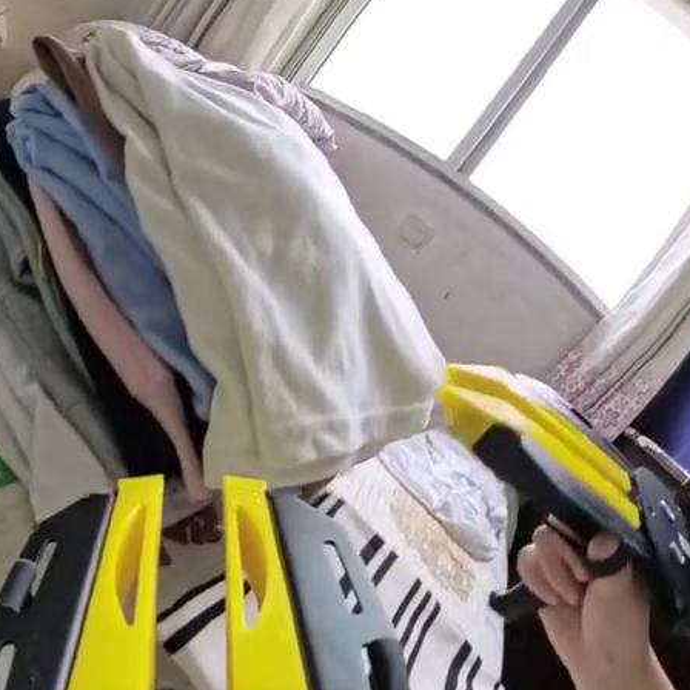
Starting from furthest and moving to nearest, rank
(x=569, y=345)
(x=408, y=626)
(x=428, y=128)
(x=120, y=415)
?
(x=428, y=128) > (x=569, y=345) > (x=408, y=626) > (x=120, y=415)

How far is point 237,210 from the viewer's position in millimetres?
336

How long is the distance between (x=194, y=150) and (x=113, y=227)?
97 mm

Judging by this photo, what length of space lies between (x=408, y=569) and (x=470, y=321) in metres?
1.34

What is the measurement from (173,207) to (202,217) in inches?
1.07

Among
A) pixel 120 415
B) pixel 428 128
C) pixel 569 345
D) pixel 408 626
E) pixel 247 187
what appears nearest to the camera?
pixel 120 415

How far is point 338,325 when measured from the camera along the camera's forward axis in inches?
13.80

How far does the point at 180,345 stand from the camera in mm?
305

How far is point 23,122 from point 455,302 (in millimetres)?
1637

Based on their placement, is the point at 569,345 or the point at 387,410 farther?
the point at 569,345

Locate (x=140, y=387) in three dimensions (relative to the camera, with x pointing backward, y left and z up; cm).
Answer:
(-29.8, 15.0, -2.7)

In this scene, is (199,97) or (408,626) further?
(408,626)

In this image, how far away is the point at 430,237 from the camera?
1.82 metres

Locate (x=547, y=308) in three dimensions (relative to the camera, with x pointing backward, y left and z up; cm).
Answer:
(-168.7, -79.1, 17.2)

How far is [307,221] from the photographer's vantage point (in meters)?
0.36

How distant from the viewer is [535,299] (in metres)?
1.70

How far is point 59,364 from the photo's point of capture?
30.9 centimetres

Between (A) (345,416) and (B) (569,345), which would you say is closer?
(A) (345,416)

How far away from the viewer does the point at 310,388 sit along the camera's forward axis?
0.30 metres

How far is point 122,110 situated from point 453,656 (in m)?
0.72

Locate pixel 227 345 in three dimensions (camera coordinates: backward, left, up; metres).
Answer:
(-0.284, 0.077, 0.001)

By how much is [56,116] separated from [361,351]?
0.37 metres

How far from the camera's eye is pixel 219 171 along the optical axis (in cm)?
34.3
